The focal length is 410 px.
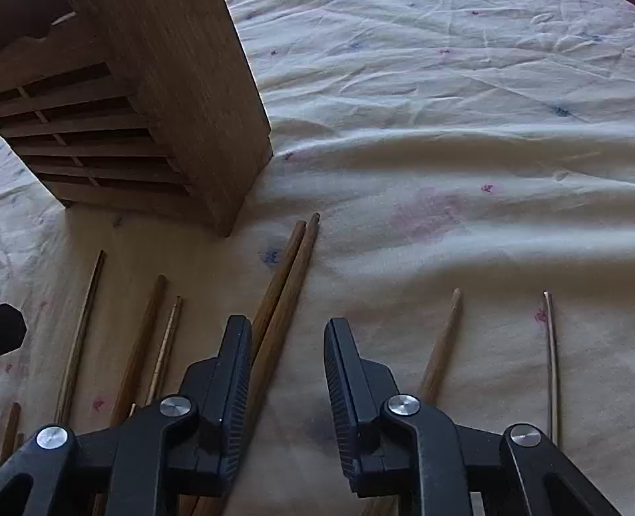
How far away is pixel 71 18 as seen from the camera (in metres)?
0.095

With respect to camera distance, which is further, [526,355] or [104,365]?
[104,365]

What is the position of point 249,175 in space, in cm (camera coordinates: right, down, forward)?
(-3.2, -3.9, 18.9)

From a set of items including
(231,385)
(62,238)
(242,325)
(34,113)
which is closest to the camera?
(231,385)

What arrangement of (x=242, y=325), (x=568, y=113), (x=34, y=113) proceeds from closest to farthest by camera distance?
(x=242, y=325) < (x=34, y=113) < (x=568, y=113)

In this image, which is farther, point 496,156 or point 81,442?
point 496,156

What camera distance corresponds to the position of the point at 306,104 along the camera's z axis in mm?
221

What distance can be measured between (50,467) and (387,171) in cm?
16.6

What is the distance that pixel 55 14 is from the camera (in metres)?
0.127

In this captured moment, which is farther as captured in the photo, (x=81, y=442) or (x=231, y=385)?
(x=231, y=385)

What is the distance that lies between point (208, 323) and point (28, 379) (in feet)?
0.341

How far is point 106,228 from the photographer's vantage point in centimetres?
20.5

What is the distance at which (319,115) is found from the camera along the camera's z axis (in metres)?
0.213

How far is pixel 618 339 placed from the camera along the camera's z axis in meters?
0.114

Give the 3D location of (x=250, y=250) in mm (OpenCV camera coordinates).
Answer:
(-28, -3, 174)

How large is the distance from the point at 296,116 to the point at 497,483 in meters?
0.199

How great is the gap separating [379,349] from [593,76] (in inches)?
7.85

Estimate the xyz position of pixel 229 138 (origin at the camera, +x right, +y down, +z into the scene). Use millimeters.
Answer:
(-38, -51, 169)

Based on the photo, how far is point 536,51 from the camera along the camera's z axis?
0.204m

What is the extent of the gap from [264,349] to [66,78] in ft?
0.411

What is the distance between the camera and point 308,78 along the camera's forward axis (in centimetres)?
23.7

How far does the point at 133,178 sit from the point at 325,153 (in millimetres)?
91

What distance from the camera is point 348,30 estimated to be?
0.261 metres
